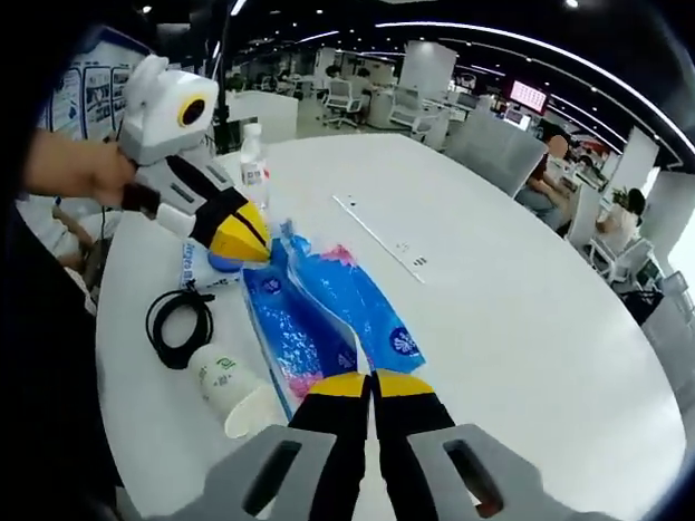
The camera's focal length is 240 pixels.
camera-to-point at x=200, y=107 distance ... 13.0 cm
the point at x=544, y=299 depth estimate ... 37.8 cm
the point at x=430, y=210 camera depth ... 55.0 cm
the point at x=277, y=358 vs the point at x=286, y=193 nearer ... The point at x=277, y=358
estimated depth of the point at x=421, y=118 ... 246.3 cm
